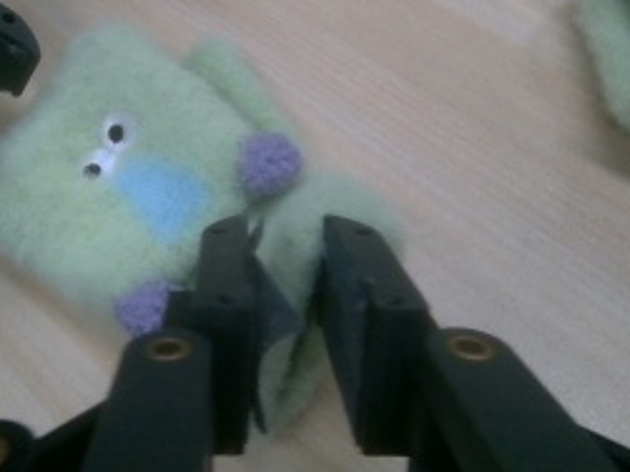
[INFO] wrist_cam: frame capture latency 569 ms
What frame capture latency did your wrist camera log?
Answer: The logged frame capture latency was 569 ms.
Find the distance between the mitten at pixel (134, 209) and the camera. Use inches. No need to be exact. Use a full sentence.
Answer: The estimated depth of the mitten at pixel (134, 209) from the camera is 4 inches.
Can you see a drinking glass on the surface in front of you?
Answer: No, there isn't one.
Which sits in front relative to the camera, the spot at pixel (435, 187) or the spot at pixel (297, 372)? Use a full sentence.
Answer: Comparing how far the spot at pixel (435, 187) and the spot at pixel (297, 372) are from the camera, the nearer is the spot at pixel (297, 372).
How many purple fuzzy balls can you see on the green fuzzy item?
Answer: Two.
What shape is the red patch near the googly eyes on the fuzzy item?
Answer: The patch is blue, not red, and roughly rounded.
